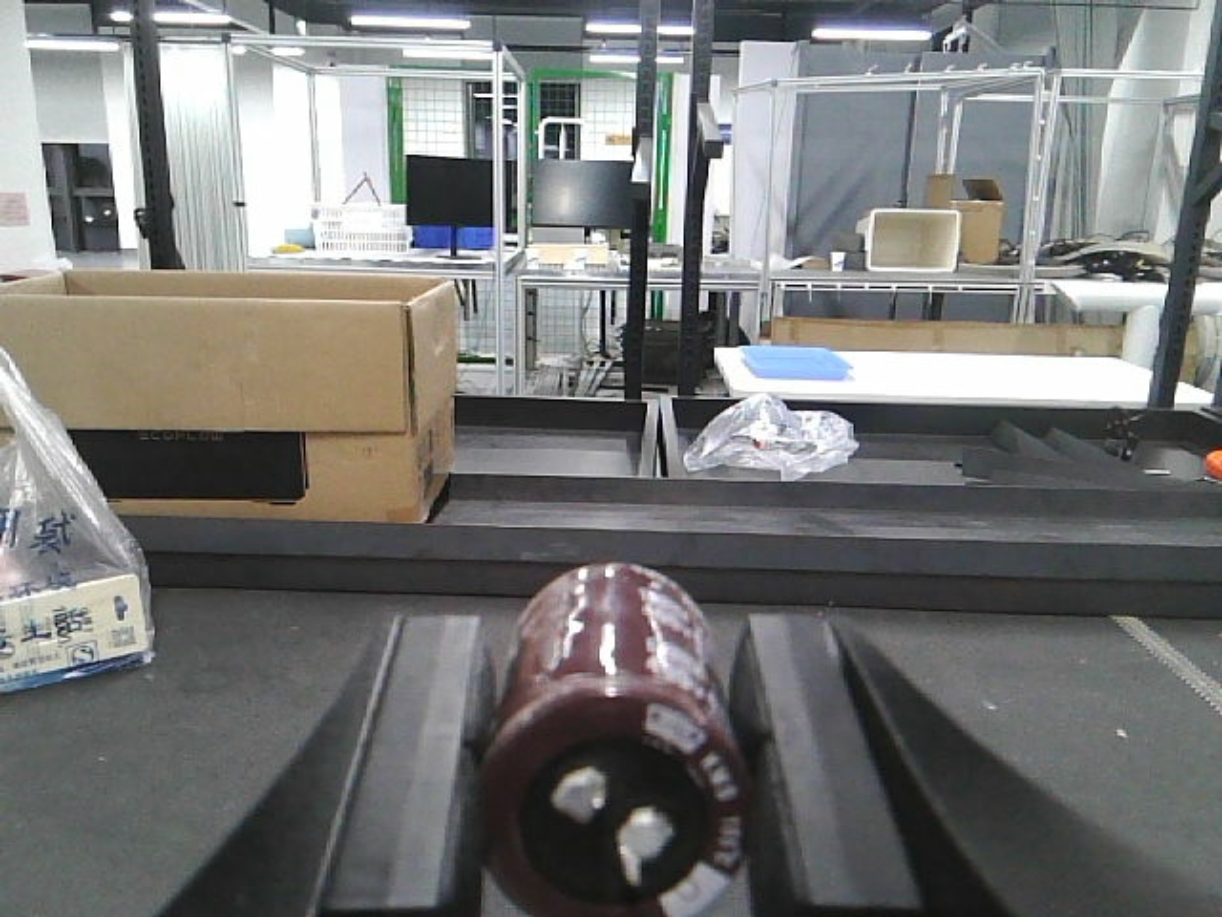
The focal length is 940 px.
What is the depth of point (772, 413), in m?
1.611
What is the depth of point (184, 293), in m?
1.090
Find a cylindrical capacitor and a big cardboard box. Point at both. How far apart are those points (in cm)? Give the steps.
Cylindrical capacitor: pixel (613, 763), depth: about 9.1 cm
Big cardboard box: pixel (270, 396), depth: about 90.6 cm
Offset across the image: about 33.1 cm
Depth offset = 90.6 - 9.1 = 81.5 cm
Distance = sqrt(offset across the image^2 + depth offset^2) = sqrt(33.1^2 + 81.5^2) = 88.0 cm
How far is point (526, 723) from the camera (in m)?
0.092
